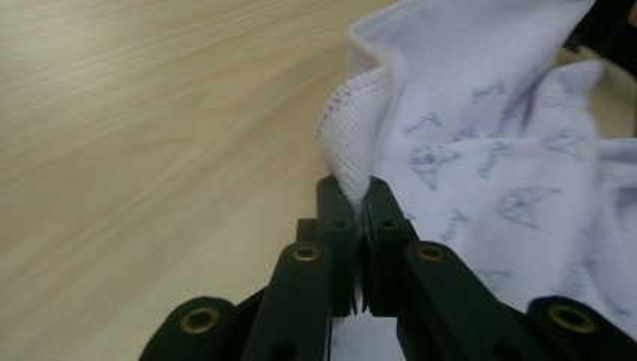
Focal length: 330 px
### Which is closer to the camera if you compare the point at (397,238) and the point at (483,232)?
the point at (397,238)

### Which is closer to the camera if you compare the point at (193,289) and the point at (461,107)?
the point at (193,289)

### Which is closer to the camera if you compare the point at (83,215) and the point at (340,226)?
the point at (340,226)

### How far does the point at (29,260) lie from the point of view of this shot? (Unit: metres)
0.124 m

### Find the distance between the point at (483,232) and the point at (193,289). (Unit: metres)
0.147 m

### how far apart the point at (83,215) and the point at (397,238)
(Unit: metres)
0.133 m

